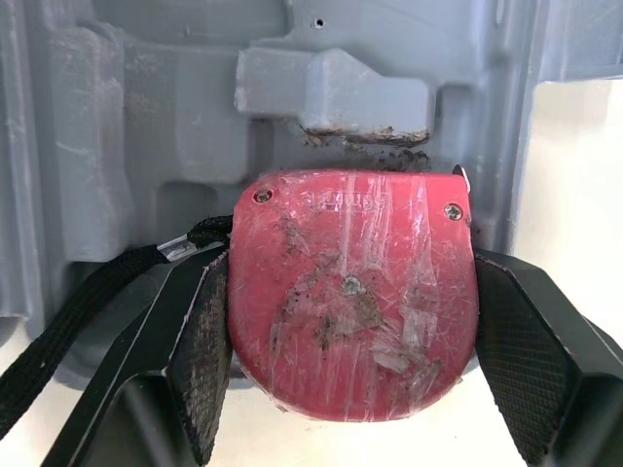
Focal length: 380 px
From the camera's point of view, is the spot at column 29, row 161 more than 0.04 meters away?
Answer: Yep.
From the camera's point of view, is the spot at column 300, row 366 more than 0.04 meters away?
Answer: Yep.
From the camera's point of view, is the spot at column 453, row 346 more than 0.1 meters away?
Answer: Nope.
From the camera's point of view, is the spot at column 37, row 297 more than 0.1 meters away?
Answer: Nope.
